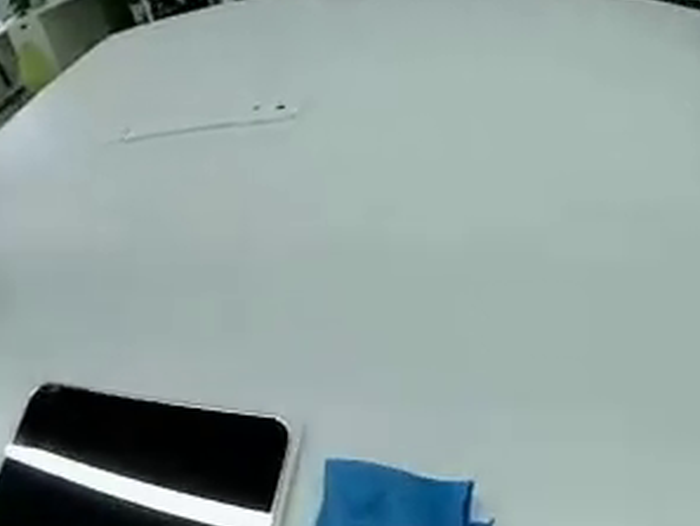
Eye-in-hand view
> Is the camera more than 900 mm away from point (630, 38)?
no
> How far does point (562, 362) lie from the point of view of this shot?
roughly 285 mm
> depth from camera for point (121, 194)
roughly 505 mm
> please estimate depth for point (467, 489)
roughly 220 mm
